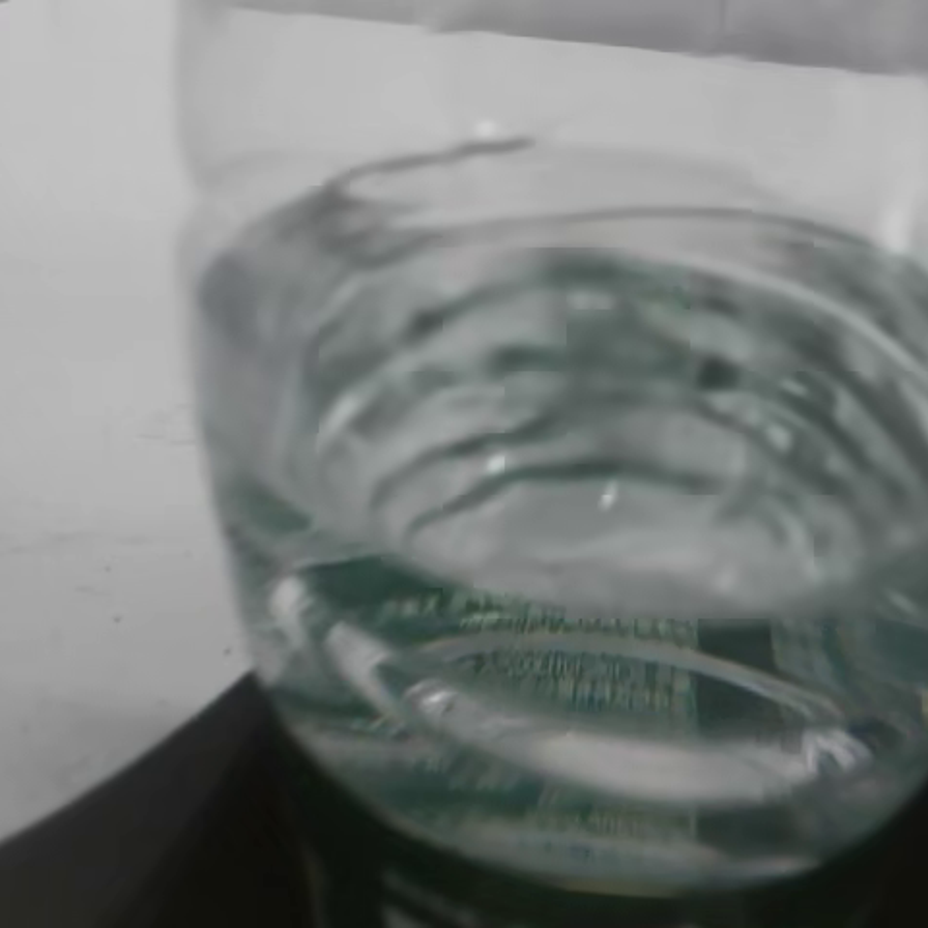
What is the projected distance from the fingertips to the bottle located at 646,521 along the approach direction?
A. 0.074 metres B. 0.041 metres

A.

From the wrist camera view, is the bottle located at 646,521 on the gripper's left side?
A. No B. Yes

A.

